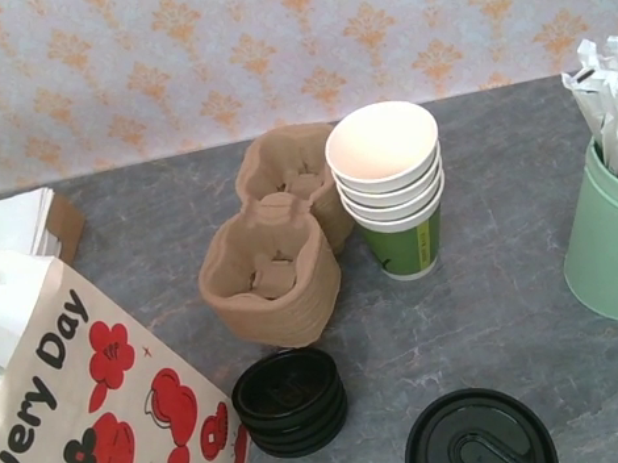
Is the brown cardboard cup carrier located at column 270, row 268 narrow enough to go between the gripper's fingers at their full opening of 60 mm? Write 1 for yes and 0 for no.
0
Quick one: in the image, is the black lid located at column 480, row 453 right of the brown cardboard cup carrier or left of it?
Right
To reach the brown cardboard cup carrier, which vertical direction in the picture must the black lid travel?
Up
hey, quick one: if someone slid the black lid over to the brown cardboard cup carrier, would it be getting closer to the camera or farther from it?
Farther
